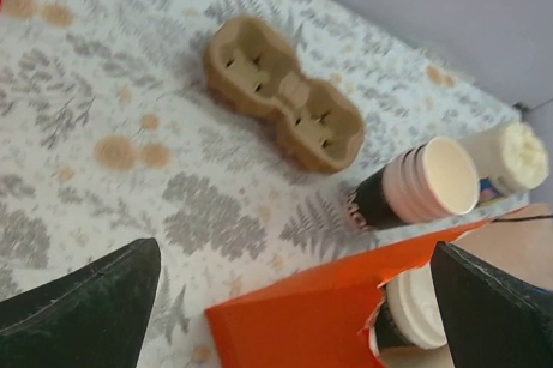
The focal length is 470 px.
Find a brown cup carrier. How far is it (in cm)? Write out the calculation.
Pixel: (252, 66)
Edges: (213, 35), (355, 156)
Size in pixels = sqrt((355 - 213)^2 + (156 - 35)^2) = 187 px
Physical size: about 21.3 cm
Distance from the camera = focal length * physical size / size in pixels = 470 * 21.3 / 187 = 53.5 cm
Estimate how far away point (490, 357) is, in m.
0.11
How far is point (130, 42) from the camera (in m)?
0.53
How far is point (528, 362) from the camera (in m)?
0.09
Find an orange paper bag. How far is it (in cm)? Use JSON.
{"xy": [300, 361], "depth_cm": 35.4}
